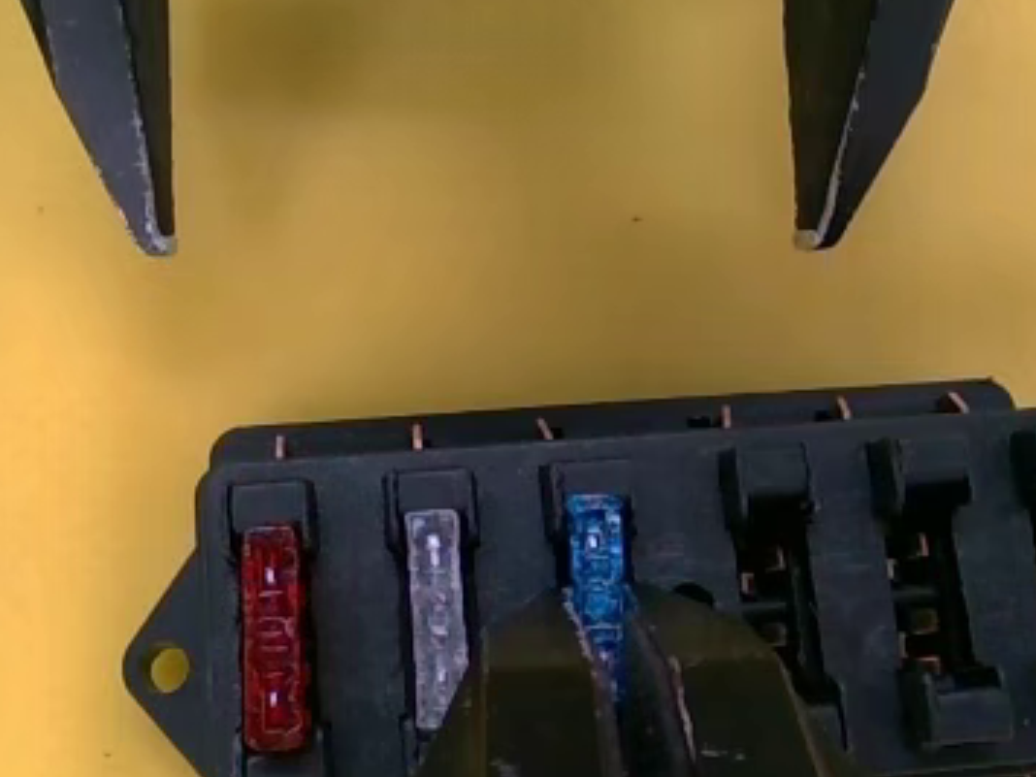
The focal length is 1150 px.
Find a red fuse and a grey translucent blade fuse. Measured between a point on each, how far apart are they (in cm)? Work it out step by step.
Red fuse: pixel (269, 548), depth ~ 11.2 cm
Grey translucent blade fuse: pixel (435, 583), depth ~ 11.2 cm
Offset across the image ~ 1.7 cm
Depth offset = 11.2 - 11.2 = 0.0 cm
Total distance = sqrt(offset across the image**2 + depth offset**2) = sqrt(1.7**2 + 0.0**2) = 1.7 cm
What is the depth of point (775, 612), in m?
0.117
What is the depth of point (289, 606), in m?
0.110
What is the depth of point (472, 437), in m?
0.131
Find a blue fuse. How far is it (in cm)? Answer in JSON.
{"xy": [598, 516], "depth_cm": 11.2}
